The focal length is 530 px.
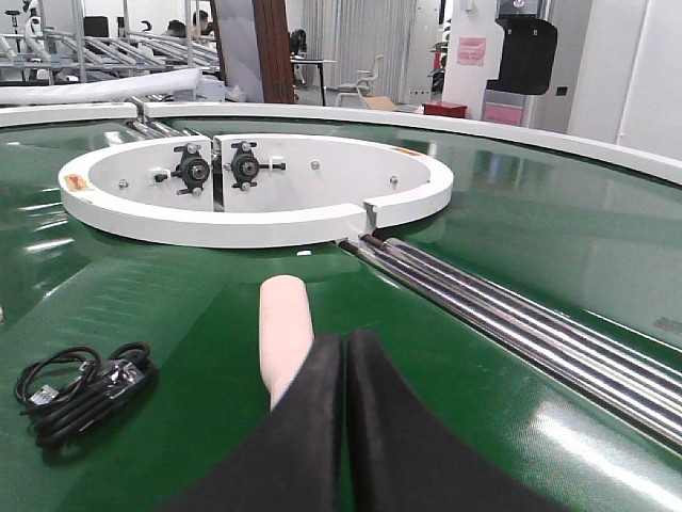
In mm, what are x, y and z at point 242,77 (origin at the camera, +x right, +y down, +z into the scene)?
(-421, -675, 2196)

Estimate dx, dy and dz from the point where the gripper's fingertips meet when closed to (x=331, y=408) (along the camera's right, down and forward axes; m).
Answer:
(-0.002, -0.002, -0.033)

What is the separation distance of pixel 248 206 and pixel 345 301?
68.1cm

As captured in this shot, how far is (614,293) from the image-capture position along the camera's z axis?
1.926ft

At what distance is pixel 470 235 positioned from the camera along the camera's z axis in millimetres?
740

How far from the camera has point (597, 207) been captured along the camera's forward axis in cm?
89.8

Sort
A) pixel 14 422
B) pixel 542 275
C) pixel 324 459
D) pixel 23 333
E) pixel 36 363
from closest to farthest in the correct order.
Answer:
pixel 324 459, pixel 14 422, pixel 36 363, pixel 23 333, pixel 542 275

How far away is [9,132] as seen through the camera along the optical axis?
48.05 inches

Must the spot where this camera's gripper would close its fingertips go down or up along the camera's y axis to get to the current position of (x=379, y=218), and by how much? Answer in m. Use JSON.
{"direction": "up", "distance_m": 0.058}

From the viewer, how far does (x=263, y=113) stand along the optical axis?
1.661 metres

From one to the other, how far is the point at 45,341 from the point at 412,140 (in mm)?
1126

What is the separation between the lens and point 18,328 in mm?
458

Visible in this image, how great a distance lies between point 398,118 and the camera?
1.628 meters

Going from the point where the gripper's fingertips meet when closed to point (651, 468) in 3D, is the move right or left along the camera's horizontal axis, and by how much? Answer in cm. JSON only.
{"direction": "right", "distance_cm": 19.2}

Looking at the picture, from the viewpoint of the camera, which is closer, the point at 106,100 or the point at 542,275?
the point at 542,275

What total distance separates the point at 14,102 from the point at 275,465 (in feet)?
6.822

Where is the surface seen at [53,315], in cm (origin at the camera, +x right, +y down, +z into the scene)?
(-26.3, 6.9, 48.1)

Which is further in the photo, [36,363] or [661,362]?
[661,362]

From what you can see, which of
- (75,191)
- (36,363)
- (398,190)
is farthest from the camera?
(398,190)

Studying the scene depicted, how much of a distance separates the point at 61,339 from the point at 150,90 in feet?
5.271

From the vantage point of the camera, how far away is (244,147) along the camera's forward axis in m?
1.118

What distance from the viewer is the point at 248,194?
115.2cm

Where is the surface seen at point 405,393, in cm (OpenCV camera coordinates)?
(1.1, 2.7, 9.3)

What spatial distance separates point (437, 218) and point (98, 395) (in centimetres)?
56.8

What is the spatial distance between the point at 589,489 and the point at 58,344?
40.7 centimetres

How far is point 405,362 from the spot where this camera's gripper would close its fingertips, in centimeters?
33.0

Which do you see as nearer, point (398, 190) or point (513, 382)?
point (513, 382)
